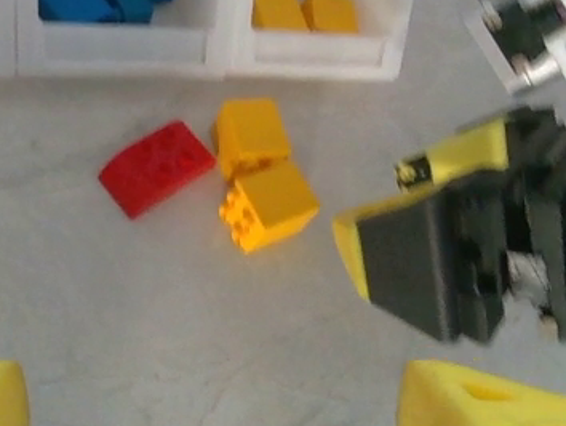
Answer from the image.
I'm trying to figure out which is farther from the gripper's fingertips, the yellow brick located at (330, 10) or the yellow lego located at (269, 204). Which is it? yellow brick
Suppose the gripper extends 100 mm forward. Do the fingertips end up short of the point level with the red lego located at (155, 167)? yes
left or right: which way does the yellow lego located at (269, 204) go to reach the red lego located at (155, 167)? left
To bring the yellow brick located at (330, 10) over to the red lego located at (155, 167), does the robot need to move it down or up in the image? down
